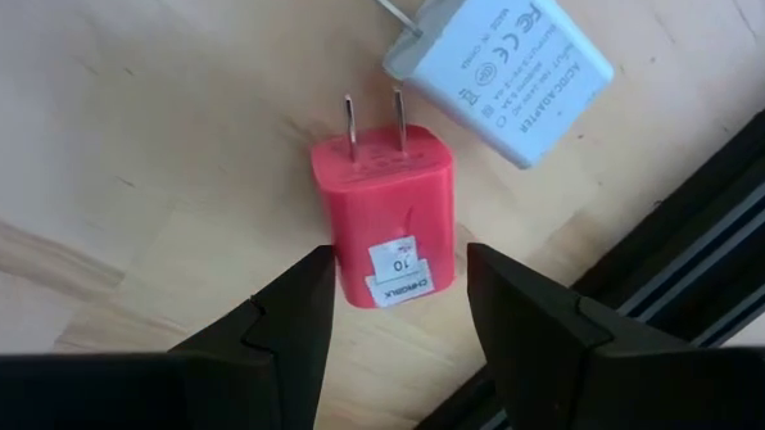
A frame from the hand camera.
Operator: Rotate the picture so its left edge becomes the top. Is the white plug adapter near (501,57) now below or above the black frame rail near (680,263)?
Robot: Above
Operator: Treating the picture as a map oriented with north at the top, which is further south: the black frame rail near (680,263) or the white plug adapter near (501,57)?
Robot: The black frame rail
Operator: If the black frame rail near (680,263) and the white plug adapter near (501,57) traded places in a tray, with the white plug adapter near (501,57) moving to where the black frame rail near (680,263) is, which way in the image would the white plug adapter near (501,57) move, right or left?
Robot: Right
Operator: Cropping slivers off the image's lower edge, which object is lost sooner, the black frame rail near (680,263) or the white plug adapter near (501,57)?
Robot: The black frame rail
